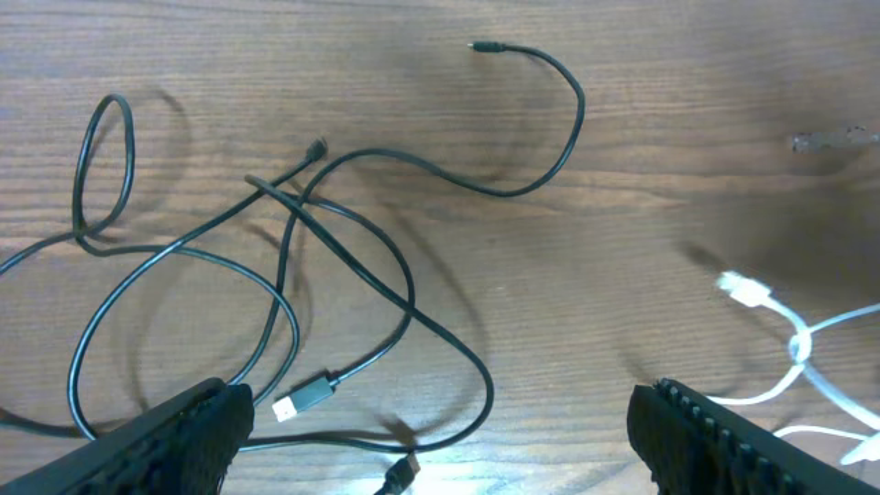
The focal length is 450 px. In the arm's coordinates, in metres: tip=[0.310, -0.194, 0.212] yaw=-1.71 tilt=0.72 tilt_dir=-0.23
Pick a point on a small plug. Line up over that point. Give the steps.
Small plug: pixel (316, 389)
Spot straight below the gripper: (413, 378)
Error right in the picture ≈ -0.065 m
Error up in the picture ≈ -0.008 m
Picture right, in the arm's axes = (cos(yaw), sin(yaw)) = (cos(-1.71), sin(-1.71)) = (-0.139, -0.990)
Picture up, in the arm's axes = (-sin(yaw), cos(yaw)) = (0.990, -0.139)
Move = error right × picture right + error up × picture up = -0.065 × (-0.139, -0.990) + (-0.008) × (0.990, -0.139) = (0.001, 0.065) m
Target = tip + move = (0.310, -0.194) + (0.001, 0.065) = (0.311, -0.129) m
Length of the move = √(0.001² + 0.065²) = 0.065 m
Lined up before moving (within 0.02 m)? 0.065 ≥ 0.02, so no
